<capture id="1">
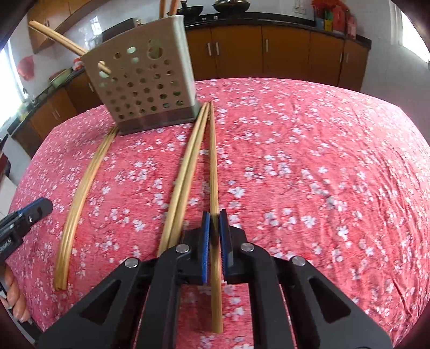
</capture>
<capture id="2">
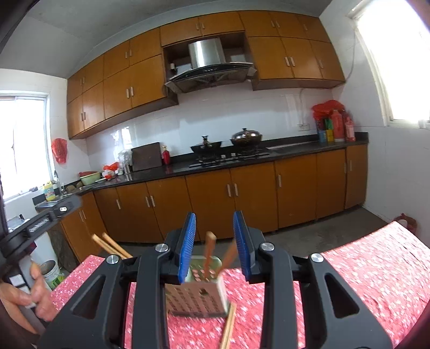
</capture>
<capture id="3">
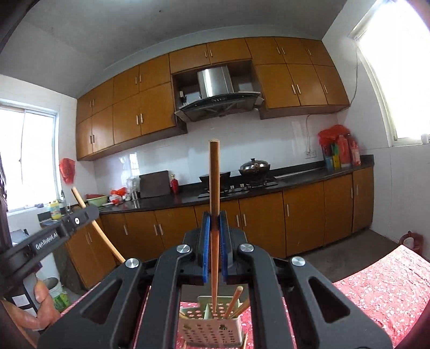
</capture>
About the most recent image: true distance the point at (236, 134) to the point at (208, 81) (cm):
70.0
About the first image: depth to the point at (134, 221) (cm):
13.8
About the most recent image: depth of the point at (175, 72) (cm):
156.7
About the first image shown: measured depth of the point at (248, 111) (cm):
22.2
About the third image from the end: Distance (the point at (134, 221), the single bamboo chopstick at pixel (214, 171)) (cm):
9.0
